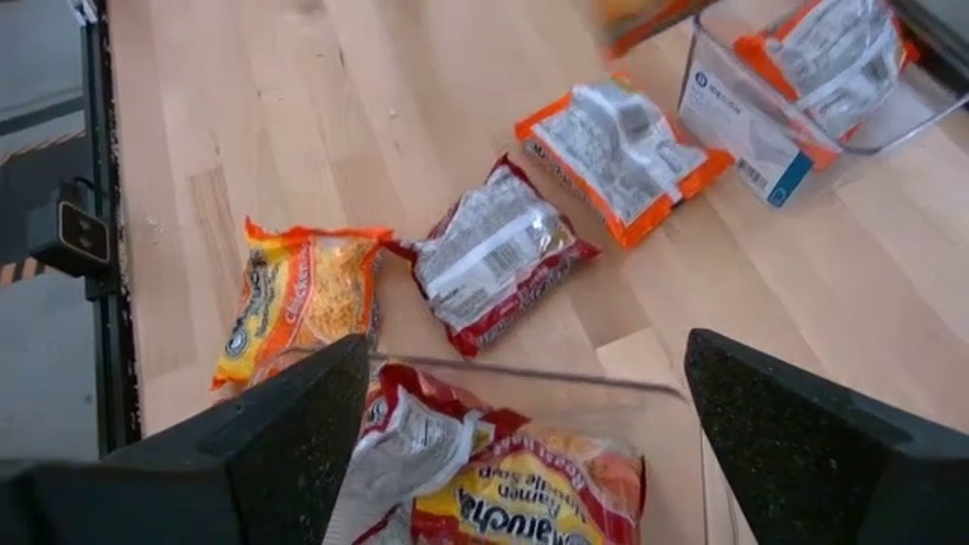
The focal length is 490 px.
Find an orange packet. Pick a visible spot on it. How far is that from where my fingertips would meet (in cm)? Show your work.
Where the fingertips would meet: at (532, 355), depth ≈ 10.9 cm
Orange packet: at (308, 303), depth ≈ 34.8 cm
Forward = object depth - fingertip depth = 34.8 - 10.9 = 23.9 cm
Right of the fingertips ≈ -13.6 cm
Down from the fingertips ≈ 0.4 cm
Straight-line distance = √(forward² + right² + down²) = √(23.9² + (-13.6)² + 0.4²) = 27.5 cm
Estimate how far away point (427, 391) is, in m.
0.229
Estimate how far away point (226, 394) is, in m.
0.360
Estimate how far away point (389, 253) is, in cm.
39.9
